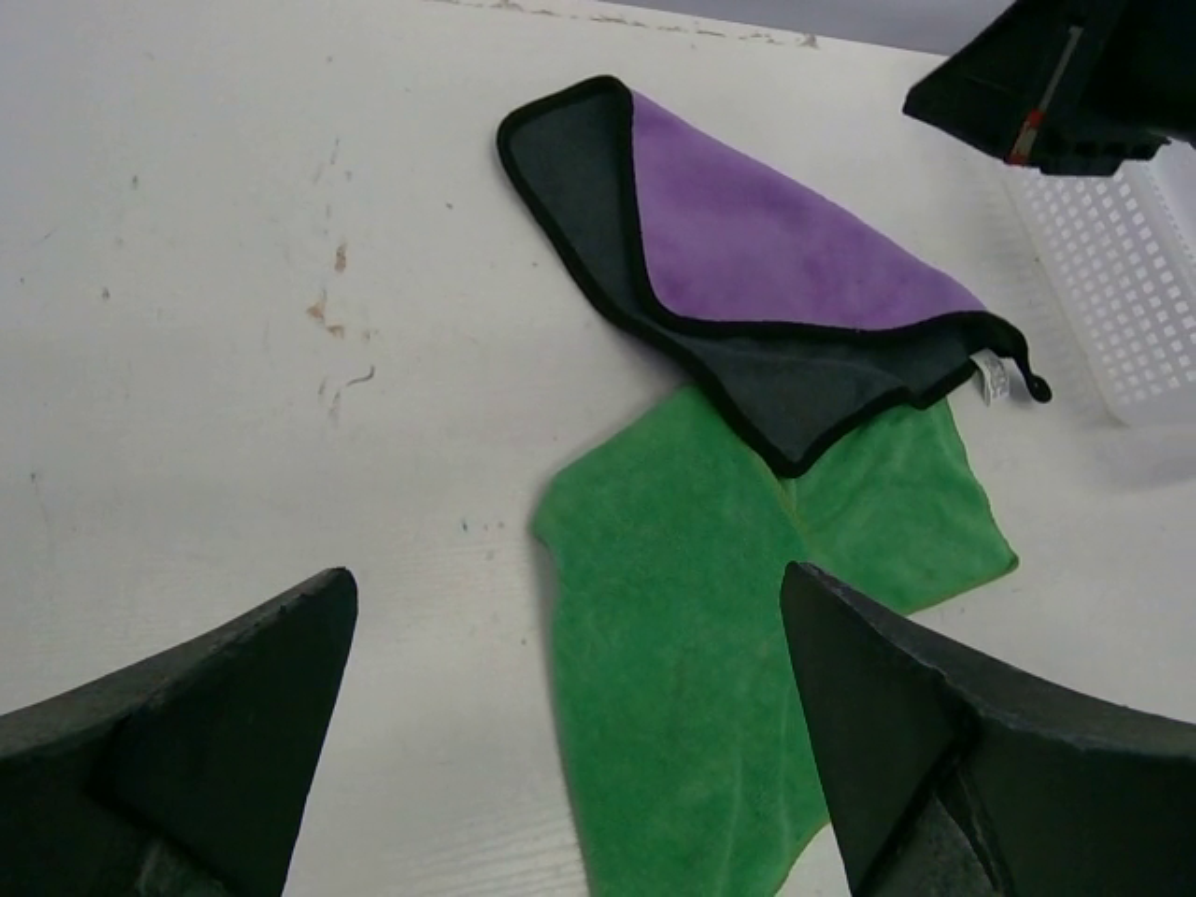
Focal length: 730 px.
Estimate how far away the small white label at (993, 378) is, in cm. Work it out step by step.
Physical size ≈ 3.6 cm
Edge pixels: (985, 349), (999, 399)
Size in the image = sqrt((999 - 985)^2 + (399 - 349)^2) = 52 px
Distance = focal length * physical size / size in the image = 730 * 3.6 / 52 = 50.5 cm
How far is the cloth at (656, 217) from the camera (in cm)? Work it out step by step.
Physical size ≈ 29.0 cm
Edge pixels: (516, 111), (900, 403)
Size in the image = sqrt((900 - 516)^2 + (403 - 111)^2) = 482 px
Distance = focal length * physical size / size in the image = 730 * 29.0 / 482 = 43.9 cm
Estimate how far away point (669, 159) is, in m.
0.452
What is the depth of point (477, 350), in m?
0.386
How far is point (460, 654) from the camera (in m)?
0.340
